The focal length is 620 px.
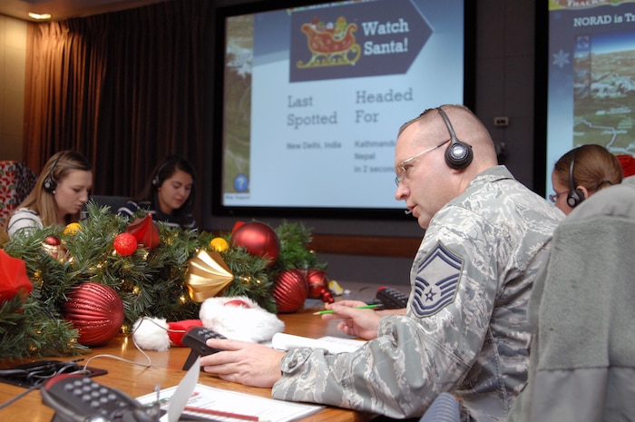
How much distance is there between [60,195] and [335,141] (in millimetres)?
2072

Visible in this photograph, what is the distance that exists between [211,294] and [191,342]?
43 cm

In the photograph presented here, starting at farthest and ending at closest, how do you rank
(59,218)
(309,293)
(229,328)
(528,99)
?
(528,99) → (59,218) → (309,293) → (229,328)

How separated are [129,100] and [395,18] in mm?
2468

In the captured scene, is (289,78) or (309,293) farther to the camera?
(289,78)

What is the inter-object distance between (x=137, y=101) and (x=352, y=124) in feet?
6.66

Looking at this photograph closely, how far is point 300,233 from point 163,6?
3.56 meters

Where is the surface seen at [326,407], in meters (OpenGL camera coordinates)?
(0.01, -0.34, -1.06)

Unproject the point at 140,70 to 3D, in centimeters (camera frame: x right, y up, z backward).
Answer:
(-152, 120, -530)

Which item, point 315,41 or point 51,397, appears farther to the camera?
point 315,41

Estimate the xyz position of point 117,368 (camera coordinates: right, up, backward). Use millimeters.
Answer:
(-396, -312, -1225)

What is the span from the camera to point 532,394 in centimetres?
55

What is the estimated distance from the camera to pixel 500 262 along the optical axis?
1066 millimetres

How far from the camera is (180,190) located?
367 cm

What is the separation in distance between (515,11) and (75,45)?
3892 mm

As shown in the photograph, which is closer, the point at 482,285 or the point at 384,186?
the point at 482,285

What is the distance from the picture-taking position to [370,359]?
1.04 meters

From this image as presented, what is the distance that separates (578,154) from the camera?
225cm

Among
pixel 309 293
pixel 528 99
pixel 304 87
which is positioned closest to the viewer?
pixel 309 293

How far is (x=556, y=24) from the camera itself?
149 inches

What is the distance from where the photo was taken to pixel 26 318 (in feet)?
4.00

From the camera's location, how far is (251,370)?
1.15 meters

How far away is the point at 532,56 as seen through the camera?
388 cm
